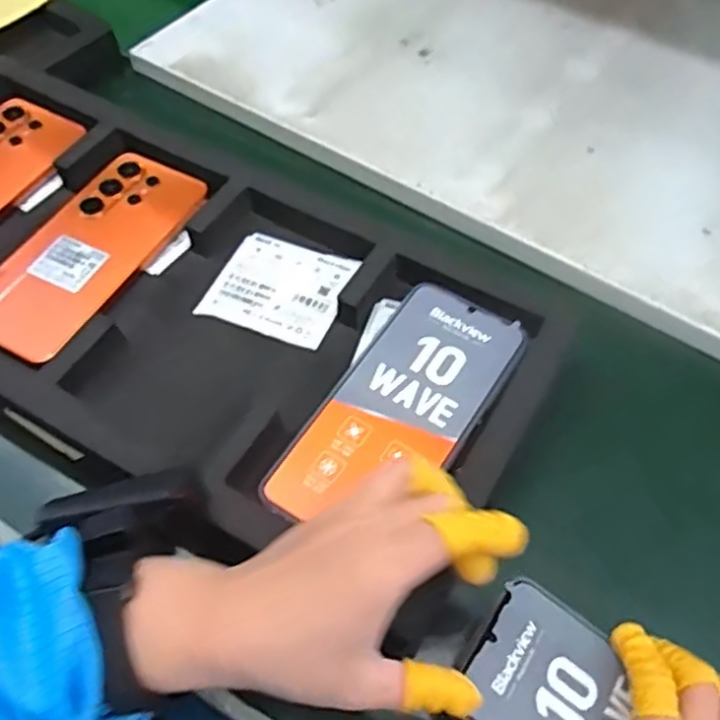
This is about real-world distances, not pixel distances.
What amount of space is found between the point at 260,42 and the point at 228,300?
0.314 meters

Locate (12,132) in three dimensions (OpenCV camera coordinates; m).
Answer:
(-0.256, -0.166, 0.513)

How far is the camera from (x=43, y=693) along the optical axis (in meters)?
0.237

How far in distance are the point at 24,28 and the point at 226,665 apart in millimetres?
603

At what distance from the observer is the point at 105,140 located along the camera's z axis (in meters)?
0.493

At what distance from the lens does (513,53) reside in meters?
0.612

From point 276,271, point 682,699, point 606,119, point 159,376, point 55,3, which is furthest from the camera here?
point 55,3

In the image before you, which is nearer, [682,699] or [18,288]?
[682,699]

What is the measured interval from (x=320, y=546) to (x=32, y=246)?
307 millimetres

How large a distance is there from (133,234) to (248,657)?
12.07 inches

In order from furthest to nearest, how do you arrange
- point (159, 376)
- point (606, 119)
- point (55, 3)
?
point (55, 3) → point (606, 119) → point (159, 376)

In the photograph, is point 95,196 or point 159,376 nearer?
point 159,376

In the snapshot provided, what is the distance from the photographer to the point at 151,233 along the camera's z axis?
457mm

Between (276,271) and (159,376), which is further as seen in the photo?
(276,271)

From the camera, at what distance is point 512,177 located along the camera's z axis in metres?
0.525

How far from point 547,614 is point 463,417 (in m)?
0.112

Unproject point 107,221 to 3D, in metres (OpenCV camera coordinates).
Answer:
(-0.171, -0.093, 0.467)

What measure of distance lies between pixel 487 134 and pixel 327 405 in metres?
0.299

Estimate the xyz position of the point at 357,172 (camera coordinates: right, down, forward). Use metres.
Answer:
(-0.002, -0.146, 0.537)

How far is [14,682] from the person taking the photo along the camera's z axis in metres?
0.238

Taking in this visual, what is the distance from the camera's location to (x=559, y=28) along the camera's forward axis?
64.0 cm

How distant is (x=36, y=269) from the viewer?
438mm

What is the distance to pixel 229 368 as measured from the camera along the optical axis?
1.317ft
